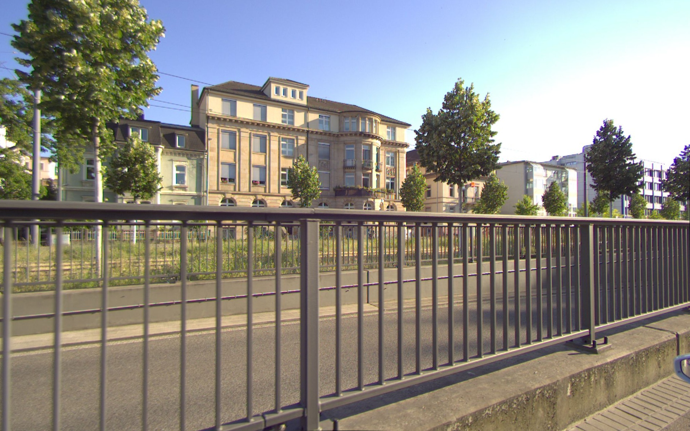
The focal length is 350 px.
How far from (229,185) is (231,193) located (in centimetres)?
82

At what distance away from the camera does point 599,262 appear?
2977 millimetres

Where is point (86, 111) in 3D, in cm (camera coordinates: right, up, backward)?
(-493, 194, -670)

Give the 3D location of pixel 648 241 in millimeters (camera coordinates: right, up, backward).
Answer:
(3010, -231, -3543)

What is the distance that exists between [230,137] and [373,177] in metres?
19.0

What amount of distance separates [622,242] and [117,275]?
263 inches

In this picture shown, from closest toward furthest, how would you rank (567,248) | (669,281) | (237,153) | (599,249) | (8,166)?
1. (567,248)
2. (599,249)
3. (669,281)
4. (8,166)
5. (237,153)

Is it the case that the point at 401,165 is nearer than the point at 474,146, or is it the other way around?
the point at 474,146

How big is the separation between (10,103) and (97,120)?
2872 cm

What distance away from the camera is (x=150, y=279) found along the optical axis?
647cm

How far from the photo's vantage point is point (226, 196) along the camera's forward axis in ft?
133

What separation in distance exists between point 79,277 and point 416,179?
83.7 feet

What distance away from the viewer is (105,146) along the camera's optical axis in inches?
271

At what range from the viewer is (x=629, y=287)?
3225 millimetres

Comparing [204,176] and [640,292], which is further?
[204,176]

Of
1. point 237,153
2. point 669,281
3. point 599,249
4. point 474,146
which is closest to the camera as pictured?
point 599,249

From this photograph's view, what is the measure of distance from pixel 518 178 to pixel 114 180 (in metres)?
66.4

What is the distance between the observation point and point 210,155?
3953 centimetres

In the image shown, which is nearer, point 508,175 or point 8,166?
point 8,166

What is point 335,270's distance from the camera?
754 centimetres

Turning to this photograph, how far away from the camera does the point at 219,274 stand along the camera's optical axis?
731 centimetres

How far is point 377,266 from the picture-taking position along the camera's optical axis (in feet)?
26.9

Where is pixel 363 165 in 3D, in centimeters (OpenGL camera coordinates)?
(211, 673, -4678)
